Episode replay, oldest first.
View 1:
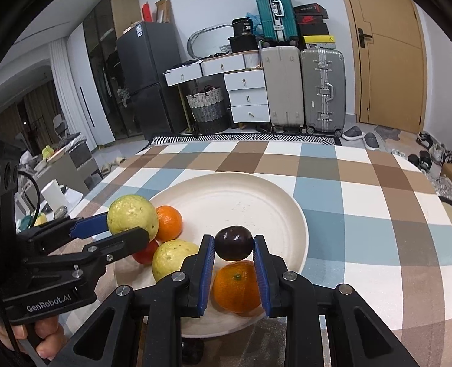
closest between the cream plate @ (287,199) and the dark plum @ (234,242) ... dark plum
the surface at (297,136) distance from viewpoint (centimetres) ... 155.9
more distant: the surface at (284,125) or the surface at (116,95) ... surface at (116,95)
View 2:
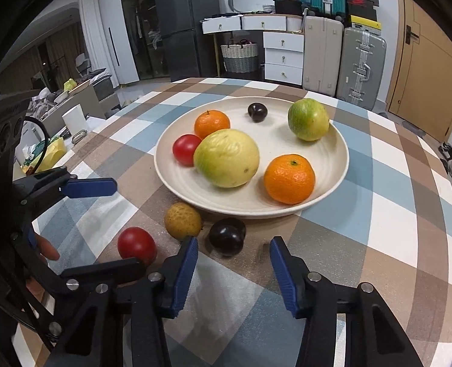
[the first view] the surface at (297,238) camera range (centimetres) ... 15.4
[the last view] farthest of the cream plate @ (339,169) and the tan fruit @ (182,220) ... cream plate
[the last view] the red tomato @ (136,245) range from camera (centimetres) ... 10.9
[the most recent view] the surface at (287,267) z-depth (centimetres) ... 7.9
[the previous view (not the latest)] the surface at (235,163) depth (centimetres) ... 32.3
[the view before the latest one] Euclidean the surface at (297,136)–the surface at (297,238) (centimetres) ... 159.4
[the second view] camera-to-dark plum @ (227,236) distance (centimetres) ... 11.3
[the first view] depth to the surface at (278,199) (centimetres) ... 19.9
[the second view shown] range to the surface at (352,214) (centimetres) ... 13.6
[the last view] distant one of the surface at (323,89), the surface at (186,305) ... surface at (323,89)
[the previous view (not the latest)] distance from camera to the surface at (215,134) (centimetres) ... 192.4
